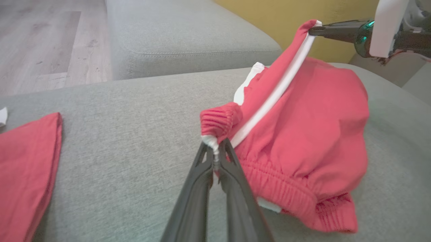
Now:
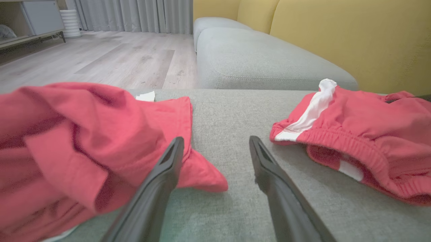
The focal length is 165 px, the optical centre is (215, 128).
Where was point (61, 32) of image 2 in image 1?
out of view
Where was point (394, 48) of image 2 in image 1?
[313, 13]
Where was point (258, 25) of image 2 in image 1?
out of view
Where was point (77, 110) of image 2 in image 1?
out of view
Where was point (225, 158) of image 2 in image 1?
[104, 230]
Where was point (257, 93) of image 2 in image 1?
[170, 86]
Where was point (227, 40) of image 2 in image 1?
[140, 0]
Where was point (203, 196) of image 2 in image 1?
out of view
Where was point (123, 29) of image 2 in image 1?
out of view
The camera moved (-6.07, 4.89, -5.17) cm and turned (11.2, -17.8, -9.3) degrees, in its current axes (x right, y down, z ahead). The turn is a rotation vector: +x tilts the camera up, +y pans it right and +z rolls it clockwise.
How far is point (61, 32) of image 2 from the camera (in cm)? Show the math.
In image 1: out of view, so can't triangulate
Estimated depth ≈ 199.5 cm
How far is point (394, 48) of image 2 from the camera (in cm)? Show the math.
In image 1: (313, 13)
Lens distortion: too large to triangulate
Estimated depth ≈ 51.2 cm
